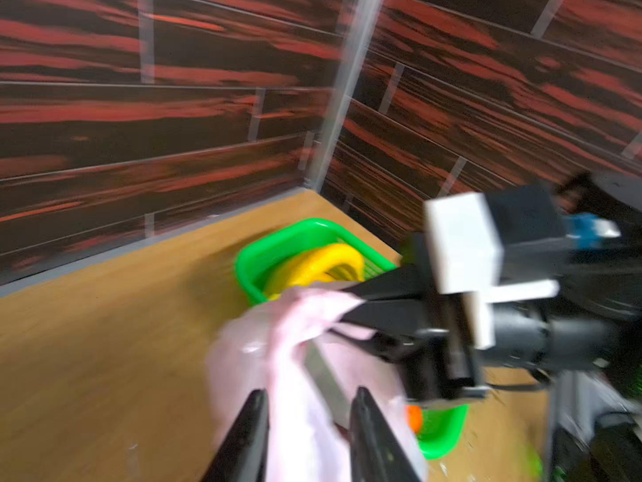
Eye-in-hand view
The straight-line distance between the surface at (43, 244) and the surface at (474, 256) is 0.578 meters.
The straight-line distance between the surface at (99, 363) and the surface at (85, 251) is 0.210 meters.
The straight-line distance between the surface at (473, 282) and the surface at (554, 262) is 0.028 meters.
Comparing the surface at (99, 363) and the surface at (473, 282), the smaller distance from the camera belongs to the surface at (473, 282).
